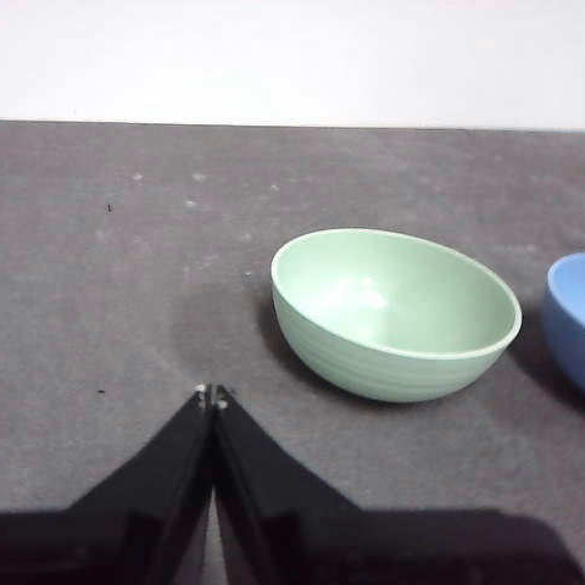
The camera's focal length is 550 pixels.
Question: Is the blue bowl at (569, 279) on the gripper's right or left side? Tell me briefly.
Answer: The blue bowl at (569, 279) lies to the gripper's right.

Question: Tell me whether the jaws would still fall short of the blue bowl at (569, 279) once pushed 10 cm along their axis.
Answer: Yes

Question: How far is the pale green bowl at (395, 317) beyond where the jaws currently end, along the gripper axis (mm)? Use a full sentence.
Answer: For the fingertips to be even with the pale green bowl at (395, 317), the arm must advance 220 mm.

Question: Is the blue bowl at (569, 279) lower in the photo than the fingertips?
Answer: No.

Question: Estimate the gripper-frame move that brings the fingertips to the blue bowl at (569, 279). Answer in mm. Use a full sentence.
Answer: The gripper should go 229 mm to the right, 45 mm down and 222 mm forward.

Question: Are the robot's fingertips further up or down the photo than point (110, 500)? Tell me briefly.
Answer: The robot's fingertips are further up in the photo.

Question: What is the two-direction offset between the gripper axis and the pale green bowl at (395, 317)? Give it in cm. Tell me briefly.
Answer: Shift 12.1 cm to the right and 7.1 cm down.

